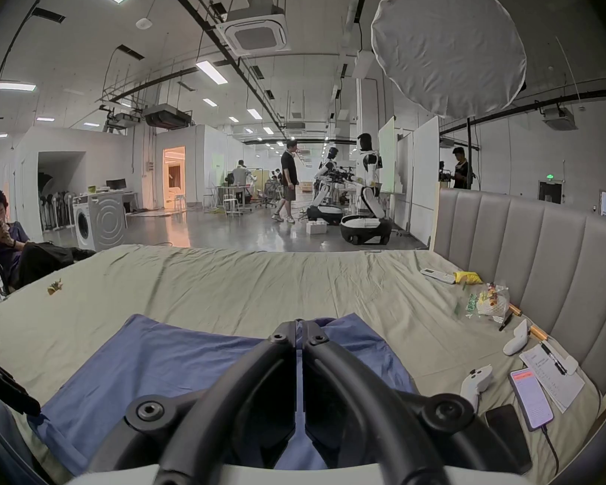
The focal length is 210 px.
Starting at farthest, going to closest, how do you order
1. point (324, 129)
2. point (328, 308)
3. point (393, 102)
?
point (324, 129) > point (393, 102) > point (328, 308)

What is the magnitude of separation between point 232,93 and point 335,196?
530.7cm

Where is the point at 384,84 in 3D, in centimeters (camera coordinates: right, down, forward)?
(249.4, -470.8, 488.0)

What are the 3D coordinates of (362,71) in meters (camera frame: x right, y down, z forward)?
(1.440, -4.011, 3.787)

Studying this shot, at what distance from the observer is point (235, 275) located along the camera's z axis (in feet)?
2.562

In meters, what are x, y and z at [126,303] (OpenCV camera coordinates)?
(-0.557, 0.201, 0.500)

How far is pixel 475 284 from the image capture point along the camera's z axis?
0.619 meters

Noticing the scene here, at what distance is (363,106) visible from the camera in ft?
16.761

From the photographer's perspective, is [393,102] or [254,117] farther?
[254,117]

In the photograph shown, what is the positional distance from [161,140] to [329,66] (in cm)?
618.7

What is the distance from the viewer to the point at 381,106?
5095 millimetres

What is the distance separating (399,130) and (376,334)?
4.437 meters

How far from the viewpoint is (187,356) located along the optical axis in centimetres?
36.3

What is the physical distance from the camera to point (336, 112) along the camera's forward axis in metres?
6.455

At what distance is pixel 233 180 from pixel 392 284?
245.48 inches

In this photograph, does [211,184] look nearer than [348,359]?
No

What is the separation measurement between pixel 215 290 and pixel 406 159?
3822 millimetres

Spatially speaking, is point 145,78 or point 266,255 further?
point 145,78

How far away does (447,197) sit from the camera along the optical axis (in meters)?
0.883

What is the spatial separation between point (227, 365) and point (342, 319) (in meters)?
0.281

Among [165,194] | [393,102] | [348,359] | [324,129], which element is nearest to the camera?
[348,359]

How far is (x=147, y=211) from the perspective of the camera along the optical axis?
5820 mm

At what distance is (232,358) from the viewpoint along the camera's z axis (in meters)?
0.381
